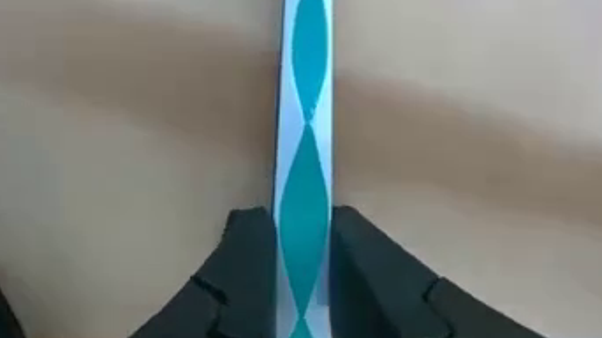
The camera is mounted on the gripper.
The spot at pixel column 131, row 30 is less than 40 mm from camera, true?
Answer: no
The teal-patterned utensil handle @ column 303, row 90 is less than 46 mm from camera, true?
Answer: no
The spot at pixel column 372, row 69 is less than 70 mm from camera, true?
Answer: no
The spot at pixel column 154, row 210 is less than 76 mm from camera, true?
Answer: no
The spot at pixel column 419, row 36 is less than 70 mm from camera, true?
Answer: no
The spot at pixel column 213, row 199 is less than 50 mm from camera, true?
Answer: no
